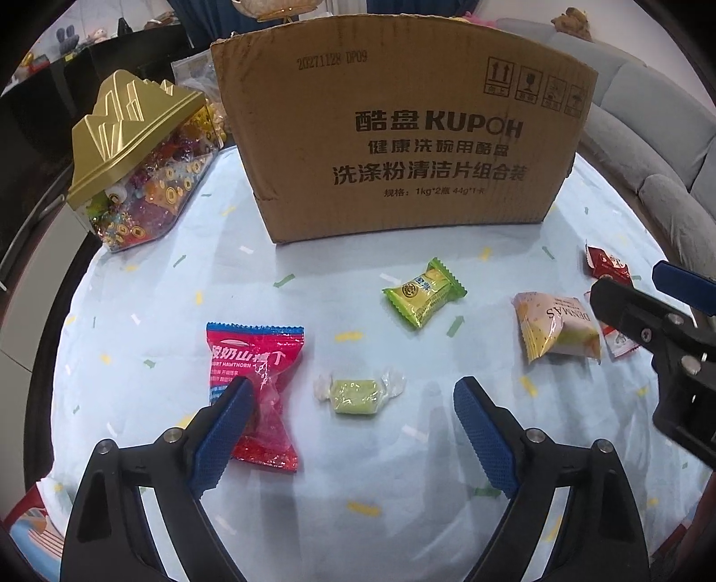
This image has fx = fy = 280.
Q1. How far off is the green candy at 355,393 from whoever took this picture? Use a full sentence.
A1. The camera is separated from the green candy at 355,393 by 13.1 cm.

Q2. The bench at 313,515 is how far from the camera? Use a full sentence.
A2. Looking through the camera, the bench at 313,515 is about 10.5 cm away.

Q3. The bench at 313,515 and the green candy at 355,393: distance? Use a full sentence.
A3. The vector from the bench at 313,515 to the green candy at 355,393 has a length of 6.8 cm.

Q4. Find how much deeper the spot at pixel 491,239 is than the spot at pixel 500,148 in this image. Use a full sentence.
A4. With the spot at pixel 500,148 set to zero depth, the spot at pixel 491,239 sits at 5.4 cm.

